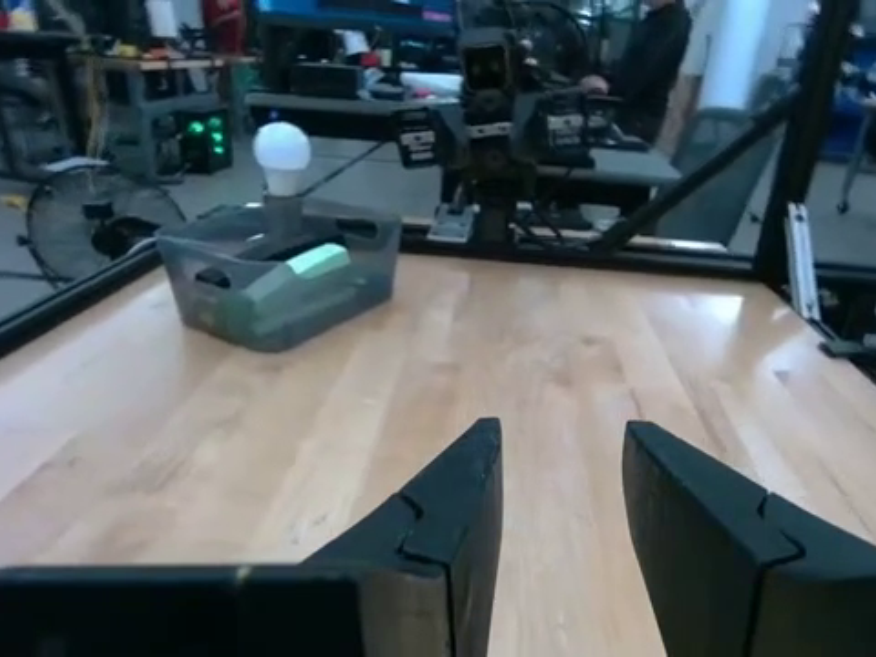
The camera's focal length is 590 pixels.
Distance from the claw tips to the dark bin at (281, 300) is estimated at 17 inches.
